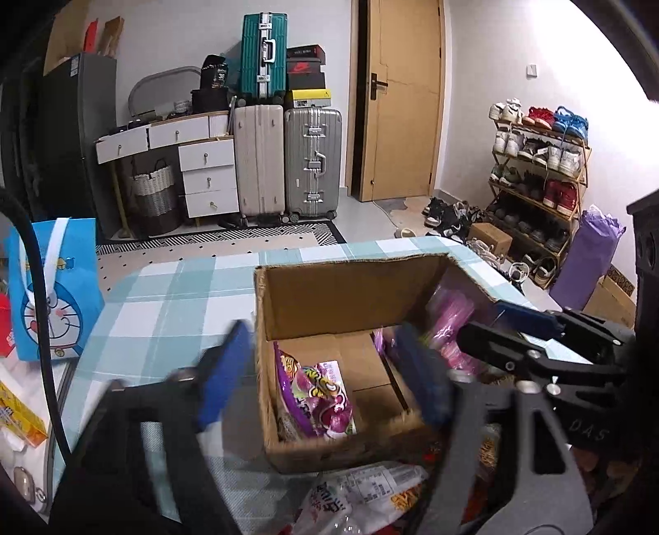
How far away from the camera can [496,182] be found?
165.2cm

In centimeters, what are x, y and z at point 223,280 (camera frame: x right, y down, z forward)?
(-18.3, 3.9, 44.5)

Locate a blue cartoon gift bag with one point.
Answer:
[54,288]

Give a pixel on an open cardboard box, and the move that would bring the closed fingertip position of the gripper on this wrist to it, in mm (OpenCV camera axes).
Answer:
(350, 268), offset (30, -25, 133)

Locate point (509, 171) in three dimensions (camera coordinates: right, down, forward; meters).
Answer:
(1.515, -0.710, 1.553)

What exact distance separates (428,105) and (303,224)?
209.9cm

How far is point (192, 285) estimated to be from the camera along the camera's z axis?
42.5cm

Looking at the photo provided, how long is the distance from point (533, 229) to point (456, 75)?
86.20 inches

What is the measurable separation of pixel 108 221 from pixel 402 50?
10.871 feet

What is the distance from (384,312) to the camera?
12.19 inches

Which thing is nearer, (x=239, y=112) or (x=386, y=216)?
(x=239, y=112)

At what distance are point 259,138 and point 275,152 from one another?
0.533 ft

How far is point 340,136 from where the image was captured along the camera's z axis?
183.9 centimetres

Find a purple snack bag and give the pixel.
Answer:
(317,395)

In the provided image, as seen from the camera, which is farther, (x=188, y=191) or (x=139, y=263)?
(x=188, y=191)

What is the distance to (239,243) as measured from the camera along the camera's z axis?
1.772 metres

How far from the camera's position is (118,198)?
4.981ft

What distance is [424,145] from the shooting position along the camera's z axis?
2651mm

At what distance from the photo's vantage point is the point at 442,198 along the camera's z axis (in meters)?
2.901

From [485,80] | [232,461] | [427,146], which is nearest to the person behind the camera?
[232,461]
